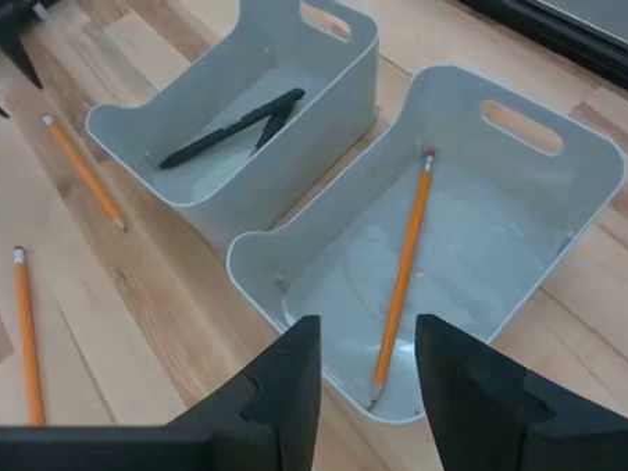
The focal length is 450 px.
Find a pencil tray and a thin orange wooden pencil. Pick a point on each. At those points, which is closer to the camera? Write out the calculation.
Pencil tray: pixel (516, 196), depth ≈ 31.7 cm
Thin orange wooden pencil: pixel (22, 284), depth ≈ 36.3 cm
Compare the depths: 31.7 < 36.3
Closer: pencil tray
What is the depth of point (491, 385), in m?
0.069
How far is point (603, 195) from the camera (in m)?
0.246
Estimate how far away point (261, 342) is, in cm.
31.0
